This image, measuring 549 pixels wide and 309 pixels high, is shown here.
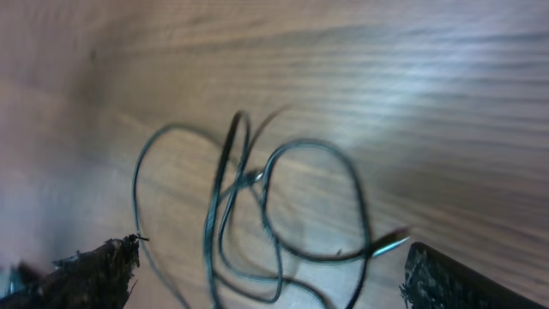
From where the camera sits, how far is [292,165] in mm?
254

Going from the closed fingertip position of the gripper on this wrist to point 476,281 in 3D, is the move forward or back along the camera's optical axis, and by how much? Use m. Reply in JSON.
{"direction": "back", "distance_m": 0.029}

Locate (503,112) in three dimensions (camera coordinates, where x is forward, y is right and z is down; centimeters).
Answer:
(17.8, 14.9, -2.7)

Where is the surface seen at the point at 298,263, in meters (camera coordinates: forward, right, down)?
(0.266, 0.025, 0.105)

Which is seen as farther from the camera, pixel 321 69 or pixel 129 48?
pixel 129 48

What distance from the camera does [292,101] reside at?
0.246 meters

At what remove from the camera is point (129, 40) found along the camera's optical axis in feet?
1.088

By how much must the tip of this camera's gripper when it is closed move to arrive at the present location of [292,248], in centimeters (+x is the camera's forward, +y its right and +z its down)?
(17.2, 2.0, 5.6)

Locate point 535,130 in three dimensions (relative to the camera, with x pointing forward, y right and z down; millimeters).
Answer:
(172, 164, -14)

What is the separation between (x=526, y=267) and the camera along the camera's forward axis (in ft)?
0.603

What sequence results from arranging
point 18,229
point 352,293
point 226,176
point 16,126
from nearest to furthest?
1. point 352,293
2. point 226,176
3. point 16,126
4. point 18,229

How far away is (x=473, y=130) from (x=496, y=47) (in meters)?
0.054

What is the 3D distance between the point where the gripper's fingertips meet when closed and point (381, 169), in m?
0.152

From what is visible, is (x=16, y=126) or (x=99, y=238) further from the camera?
(x=16, y=126)

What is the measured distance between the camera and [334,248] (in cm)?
24.6

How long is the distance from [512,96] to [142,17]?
1.162ft

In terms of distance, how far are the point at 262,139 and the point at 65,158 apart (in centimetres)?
36.5

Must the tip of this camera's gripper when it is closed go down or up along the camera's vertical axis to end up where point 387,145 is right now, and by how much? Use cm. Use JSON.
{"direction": "up", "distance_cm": 4.1}

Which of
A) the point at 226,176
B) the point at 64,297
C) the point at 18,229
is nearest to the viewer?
the point at 64,297

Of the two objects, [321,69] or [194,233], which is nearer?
[321,69]

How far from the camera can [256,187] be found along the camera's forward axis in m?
0.276

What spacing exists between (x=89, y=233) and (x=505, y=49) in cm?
54.5

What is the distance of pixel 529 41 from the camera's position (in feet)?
0.551

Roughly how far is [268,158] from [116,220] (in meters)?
0.273

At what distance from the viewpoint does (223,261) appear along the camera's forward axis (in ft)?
1.021

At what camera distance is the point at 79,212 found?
1.452ft

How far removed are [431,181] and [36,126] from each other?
58.9cm
